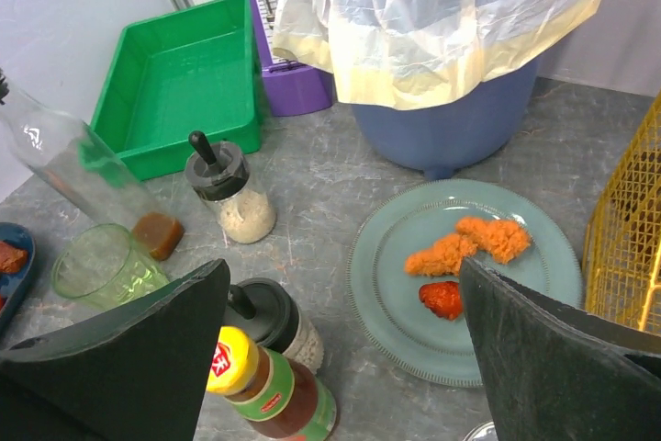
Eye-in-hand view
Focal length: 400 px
### Which way, left or right, is the wrong direction to pan the camera to centre the bottle at (57, 146)?
Right.

### As seen from the camera, a string stretched from the gripper to the bottle at (57, 146) would run in which direction, left or right?
Left.

